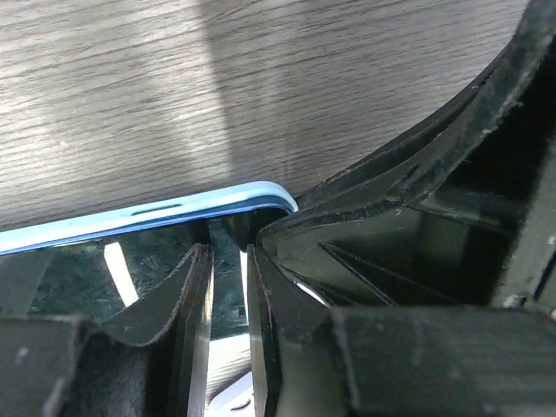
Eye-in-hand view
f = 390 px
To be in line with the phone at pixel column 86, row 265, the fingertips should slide 5.4 centimeters left.
